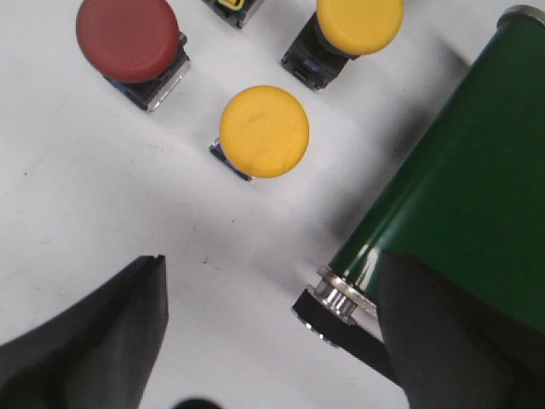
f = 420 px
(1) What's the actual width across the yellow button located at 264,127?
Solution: Maybe 1.5 inches.
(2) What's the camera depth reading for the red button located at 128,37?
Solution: Roughly 6.3 inches.
